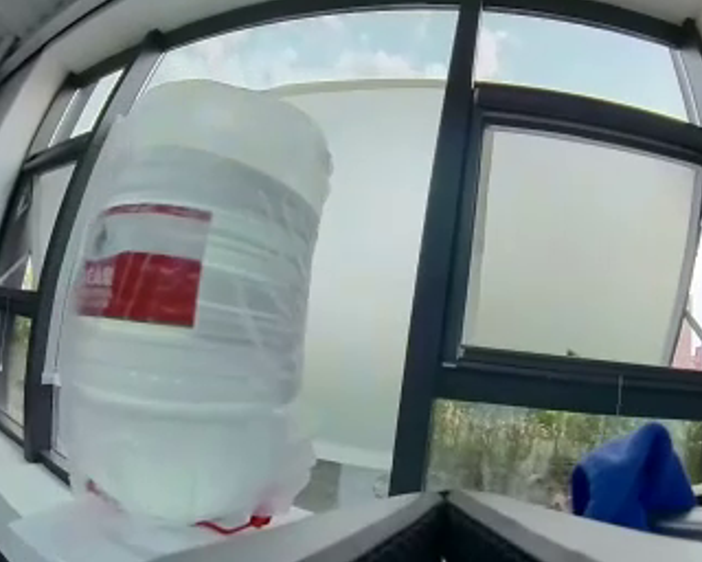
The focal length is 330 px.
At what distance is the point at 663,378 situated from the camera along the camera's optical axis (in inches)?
21.89

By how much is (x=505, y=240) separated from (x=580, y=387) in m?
0.505

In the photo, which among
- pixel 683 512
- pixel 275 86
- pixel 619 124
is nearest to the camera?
pixel 683 512

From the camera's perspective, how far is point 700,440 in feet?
1.798

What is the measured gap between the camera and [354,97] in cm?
116.5

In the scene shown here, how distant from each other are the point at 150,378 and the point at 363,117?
109.6 centimetres

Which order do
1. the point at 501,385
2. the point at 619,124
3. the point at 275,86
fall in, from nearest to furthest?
the point at 501,385 < the point at 619,124 < the point at 275,86

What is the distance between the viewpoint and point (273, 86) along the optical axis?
1.324 meters

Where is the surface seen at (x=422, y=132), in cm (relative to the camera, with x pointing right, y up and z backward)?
(21.0, 48.3, -103.2)

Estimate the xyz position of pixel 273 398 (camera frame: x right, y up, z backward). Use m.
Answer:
(-0.078, -0.110, -0.314)

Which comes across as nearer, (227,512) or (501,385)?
(227,512)

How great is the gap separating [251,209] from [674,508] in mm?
356

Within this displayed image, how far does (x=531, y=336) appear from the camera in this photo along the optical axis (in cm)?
87.9

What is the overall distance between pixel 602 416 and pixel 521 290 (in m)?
0.440

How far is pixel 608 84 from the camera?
90.3 cm

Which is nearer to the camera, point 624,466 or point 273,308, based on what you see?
point 624,466

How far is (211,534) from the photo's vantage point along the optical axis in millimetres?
290

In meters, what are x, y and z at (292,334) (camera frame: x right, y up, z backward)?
(-0.061, -0.055, -0.350)

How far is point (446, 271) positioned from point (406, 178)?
377 mm

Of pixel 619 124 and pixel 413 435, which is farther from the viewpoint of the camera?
pixel 619 124

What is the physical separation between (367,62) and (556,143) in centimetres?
77.0

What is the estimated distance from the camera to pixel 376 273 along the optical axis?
0.974 metres

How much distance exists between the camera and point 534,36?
1.038 meters
